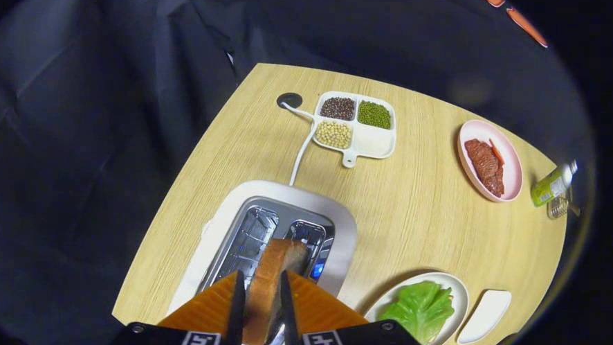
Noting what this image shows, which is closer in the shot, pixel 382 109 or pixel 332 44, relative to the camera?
pixel 382 109

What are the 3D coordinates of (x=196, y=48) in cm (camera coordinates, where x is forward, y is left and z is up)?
(59.0, 34.3, 49.2)

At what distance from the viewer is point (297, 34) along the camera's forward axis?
59.0cm

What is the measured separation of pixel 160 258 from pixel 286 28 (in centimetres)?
77.5

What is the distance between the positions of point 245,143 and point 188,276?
1.047 ft

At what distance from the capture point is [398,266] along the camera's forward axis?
0.990ft

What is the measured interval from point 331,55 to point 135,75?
603mm

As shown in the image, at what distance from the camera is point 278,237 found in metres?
0.177

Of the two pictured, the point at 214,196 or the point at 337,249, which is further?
the point at 214,196

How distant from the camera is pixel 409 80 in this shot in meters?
0.551

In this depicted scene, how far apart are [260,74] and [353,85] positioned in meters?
0.242

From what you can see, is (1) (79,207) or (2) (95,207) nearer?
(1) (79,207)

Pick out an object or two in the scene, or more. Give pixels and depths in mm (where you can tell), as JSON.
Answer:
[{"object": "single green leaf", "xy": [422, 307], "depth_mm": 240}, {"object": "bottle", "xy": [553, 183]}, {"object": "pink plate", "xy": [510, 167]}, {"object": "white plate", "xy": [454, 287]}, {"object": "small white dish", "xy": [484, 316]}, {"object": "dark round port", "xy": [288, 100], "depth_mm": 478}]

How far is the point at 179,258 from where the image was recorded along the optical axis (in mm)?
315

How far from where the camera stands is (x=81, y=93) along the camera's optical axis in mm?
319

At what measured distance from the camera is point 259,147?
42.0 cm

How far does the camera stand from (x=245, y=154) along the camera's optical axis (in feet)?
1.357

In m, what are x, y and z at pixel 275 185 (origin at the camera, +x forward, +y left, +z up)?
(0.194, 0.026, -0.013)
